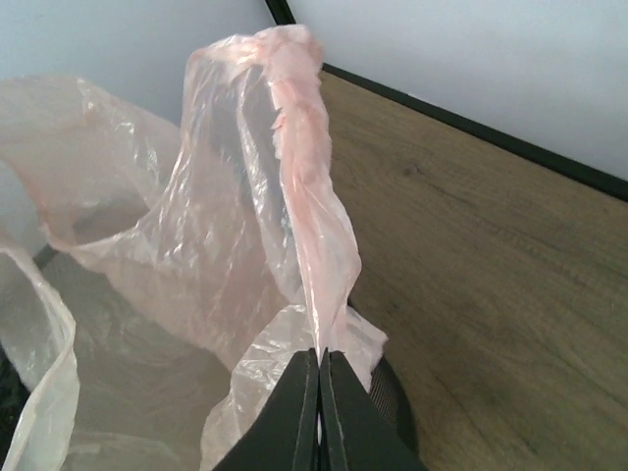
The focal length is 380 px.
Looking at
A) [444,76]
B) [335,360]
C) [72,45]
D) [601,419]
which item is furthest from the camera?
[72,45]

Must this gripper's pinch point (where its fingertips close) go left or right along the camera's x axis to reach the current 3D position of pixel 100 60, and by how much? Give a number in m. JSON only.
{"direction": "left", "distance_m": 0.356}

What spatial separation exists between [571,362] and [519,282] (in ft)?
0.275

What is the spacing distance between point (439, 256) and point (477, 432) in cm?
17.8

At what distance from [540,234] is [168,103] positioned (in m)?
0.662

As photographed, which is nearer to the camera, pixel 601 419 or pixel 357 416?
pixel 357 416

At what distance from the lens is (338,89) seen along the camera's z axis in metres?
0.680

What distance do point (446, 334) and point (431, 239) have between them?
11.3 cm

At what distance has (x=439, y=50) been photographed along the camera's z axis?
49.3 cm

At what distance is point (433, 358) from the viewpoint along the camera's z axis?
371 mm

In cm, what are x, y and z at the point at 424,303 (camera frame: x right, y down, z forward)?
(11.9, 7.2, 40.4)

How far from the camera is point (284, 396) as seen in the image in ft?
0.227

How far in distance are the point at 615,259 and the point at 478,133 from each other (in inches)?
9.15

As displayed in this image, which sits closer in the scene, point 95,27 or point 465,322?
point 465,322

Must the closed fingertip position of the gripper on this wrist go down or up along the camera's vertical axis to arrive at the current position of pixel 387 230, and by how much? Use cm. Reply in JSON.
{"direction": "up", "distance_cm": 4.1}

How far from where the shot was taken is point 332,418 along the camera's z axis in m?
0.064

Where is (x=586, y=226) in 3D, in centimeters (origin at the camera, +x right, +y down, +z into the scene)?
(27.7, -0.9, 38.2)

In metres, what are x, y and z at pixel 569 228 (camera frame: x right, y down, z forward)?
(0.263, -0.007, 0.388)

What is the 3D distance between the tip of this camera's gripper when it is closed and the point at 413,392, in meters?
0.305

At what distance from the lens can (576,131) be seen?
41.5 cm

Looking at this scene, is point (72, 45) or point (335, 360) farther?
point (72, 45)

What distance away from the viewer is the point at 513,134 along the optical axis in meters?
0.494

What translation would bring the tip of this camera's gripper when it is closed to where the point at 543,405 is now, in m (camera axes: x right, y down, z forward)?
(0.191, 0.108, 0.221)

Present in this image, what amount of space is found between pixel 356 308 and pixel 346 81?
17.18 inches

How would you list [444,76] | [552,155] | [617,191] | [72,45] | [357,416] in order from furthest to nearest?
1. [72,45]
2. [444,76]
3. [552,155]
4. [617,191]
5. [357,416]

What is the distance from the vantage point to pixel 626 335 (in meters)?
0.321

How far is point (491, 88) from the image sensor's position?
18.47 inches
